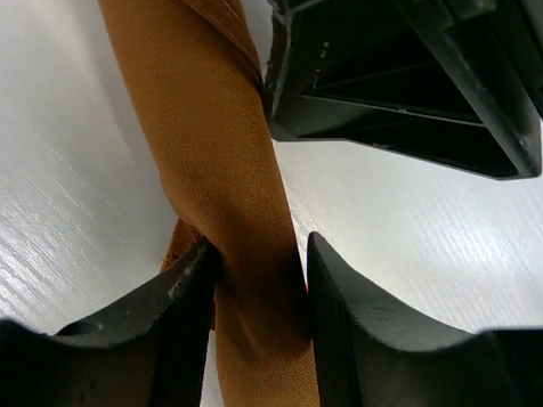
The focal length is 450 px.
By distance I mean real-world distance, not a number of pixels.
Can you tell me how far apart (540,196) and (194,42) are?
17.7cm

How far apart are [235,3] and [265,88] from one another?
2.5 cm

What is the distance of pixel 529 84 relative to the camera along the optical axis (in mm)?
77

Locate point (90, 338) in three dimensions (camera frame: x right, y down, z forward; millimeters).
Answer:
(-26, 19, 65)

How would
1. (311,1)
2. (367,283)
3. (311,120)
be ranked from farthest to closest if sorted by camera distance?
(311,120), (367,283), (311,1)

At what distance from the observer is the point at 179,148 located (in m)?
0.122

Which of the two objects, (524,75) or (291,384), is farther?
(291,384)

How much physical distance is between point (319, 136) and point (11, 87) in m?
0.089

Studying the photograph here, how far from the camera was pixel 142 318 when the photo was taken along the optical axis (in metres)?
0.081

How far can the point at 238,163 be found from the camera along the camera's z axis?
0.404 feet

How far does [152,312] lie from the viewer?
8.4 centimetres

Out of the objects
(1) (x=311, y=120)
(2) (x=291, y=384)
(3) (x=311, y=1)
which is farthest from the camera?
(2) (x=291, y=384)

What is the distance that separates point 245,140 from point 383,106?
1.61 inches

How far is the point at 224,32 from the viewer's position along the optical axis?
116 mm

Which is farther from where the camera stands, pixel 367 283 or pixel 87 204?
pixel 87 204

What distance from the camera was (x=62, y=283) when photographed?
137 mm

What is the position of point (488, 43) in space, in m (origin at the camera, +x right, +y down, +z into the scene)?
(0.032, -0.024, 0.065)

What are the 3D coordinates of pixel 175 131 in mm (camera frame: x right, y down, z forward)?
(-26, -20, 121)

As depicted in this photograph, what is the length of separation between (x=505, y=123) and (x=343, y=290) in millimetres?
45

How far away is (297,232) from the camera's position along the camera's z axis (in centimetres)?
16.4

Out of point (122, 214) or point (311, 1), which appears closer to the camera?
point (311, 1)

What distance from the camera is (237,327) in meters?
0.139

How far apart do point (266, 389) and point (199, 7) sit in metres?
0.115
